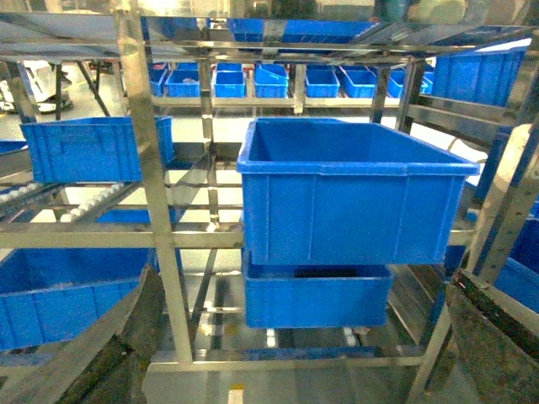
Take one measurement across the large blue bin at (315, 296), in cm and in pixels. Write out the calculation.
Actual size: about 42.6 cm
Edges: (245, 289), (386, 303)
Size in pixels = sqrt((386 - 245)^2 + (303 - 289)^2) = 142 px
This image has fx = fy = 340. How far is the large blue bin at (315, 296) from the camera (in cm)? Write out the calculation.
Distance from the camera = focal length * actual size / size in pixels = 340 * 42.6 / 142 = 102.0 cm
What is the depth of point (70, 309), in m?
0.895
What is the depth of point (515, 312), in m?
0.080
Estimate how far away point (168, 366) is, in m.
0.894
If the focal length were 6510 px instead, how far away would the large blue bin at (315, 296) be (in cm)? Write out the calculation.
Distance from the camera = focal length * actual size / size in pixels = 6510 * 42.6 / 142 = 1953.0 cm
